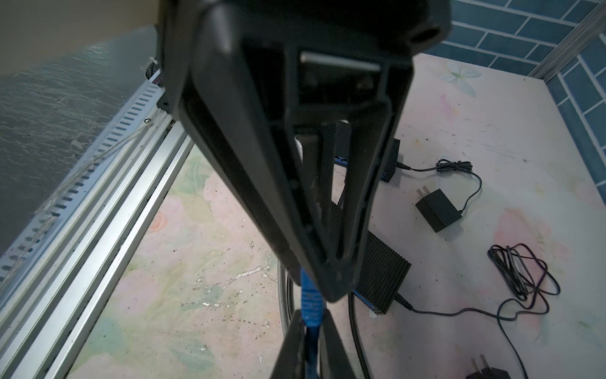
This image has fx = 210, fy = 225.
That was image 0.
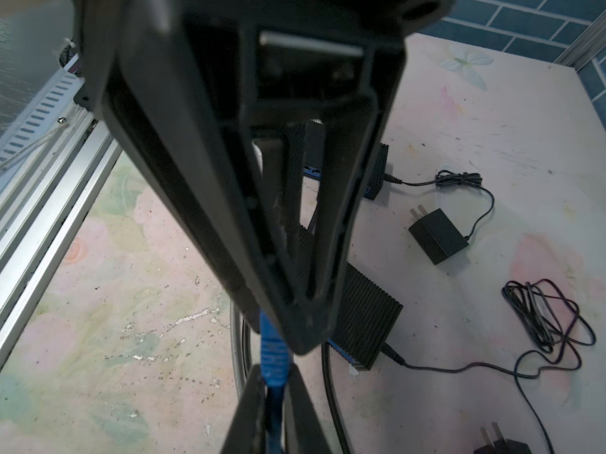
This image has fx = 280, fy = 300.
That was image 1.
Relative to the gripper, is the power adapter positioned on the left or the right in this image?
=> right
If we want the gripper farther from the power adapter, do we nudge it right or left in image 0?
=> left
